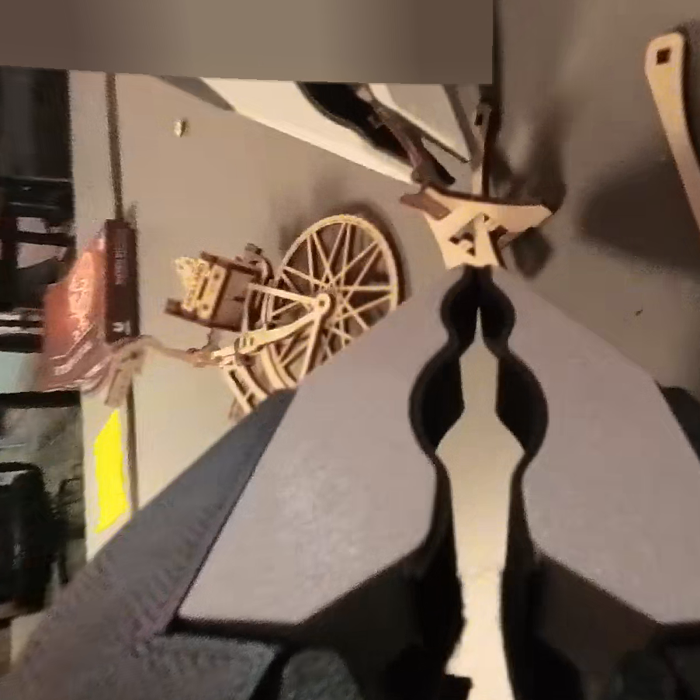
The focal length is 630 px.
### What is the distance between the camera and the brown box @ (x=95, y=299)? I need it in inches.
20.0 inches.

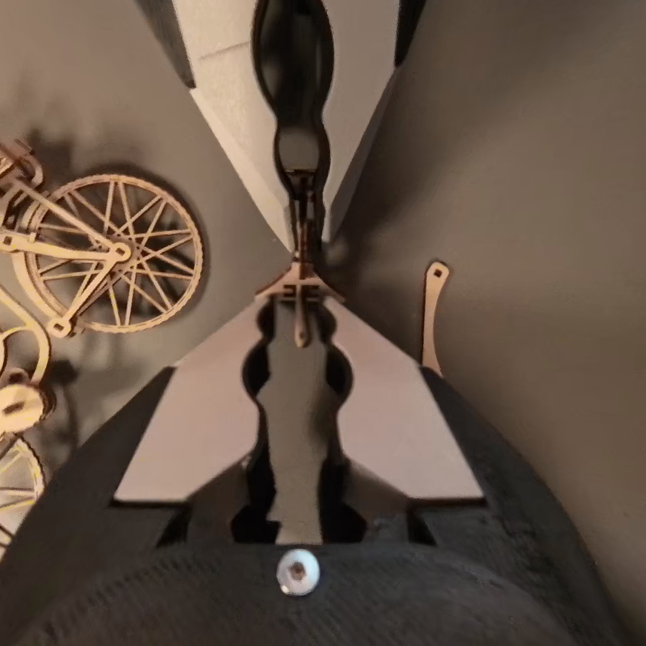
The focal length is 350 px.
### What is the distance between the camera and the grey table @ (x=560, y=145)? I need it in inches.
6.9 inches.

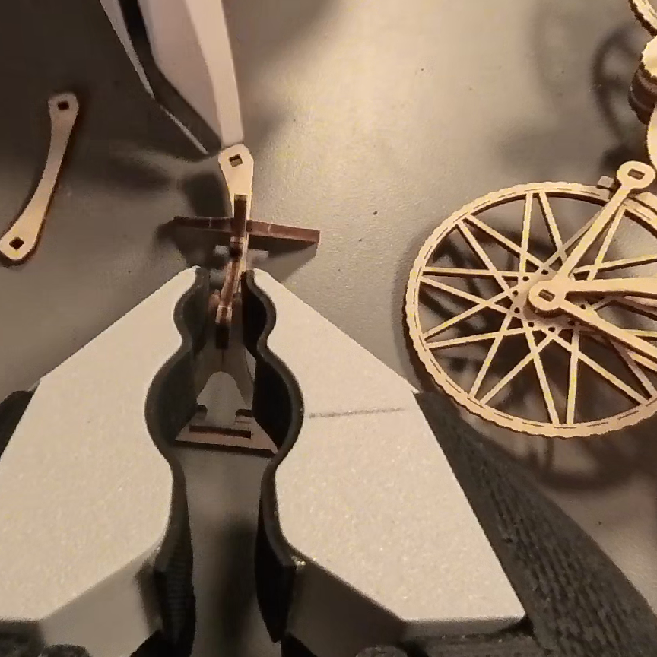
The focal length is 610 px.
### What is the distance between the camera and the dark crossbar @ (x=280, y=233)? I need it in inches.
6.5 inches.

